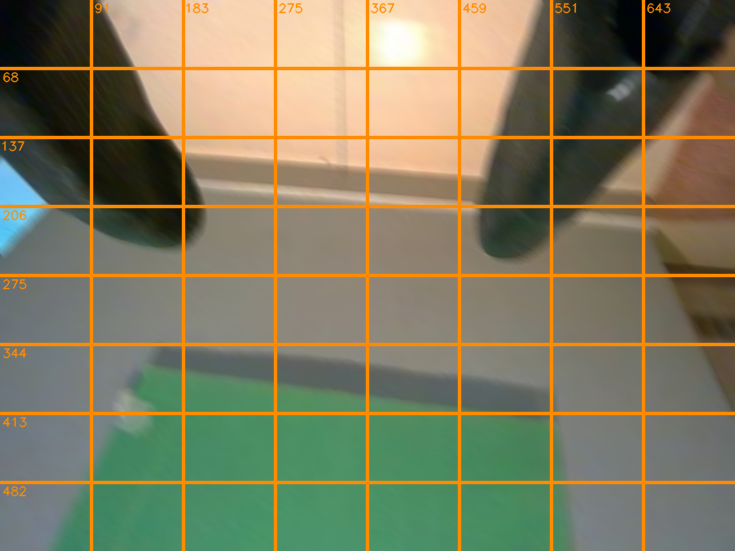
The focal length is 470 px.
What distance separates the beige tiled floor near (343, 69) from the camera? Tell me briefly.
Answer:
0.889 m or so.
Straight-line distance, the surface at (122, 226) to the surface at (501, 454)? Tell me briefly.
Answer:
Somewhere around 0.626 m.
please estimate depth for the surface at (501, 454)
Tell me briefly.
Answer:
Close to 0.612 m.
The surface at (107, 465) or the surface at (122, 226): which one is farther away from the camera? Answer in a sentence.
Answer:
The surface at (107, 465) is more distant.
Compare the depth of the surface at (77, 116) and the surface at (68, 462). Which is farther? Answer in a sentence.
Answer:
The more distant is the surface at (68, 462).
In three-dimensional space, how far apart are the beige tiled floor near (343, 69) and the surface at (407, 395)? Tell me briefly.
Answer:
Best guess: 0.613 m.
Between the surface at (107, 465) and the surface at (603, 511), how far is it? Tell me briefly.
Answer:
Roughly 0.627 m.
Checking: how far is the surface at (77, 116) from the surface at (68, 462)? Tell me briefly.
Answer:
About 0.688 m apart.
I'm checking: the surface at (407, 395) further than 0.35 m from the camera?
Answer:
Yes.
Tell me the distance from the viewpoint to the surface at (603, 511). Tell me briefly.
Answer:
0.575 m or so.
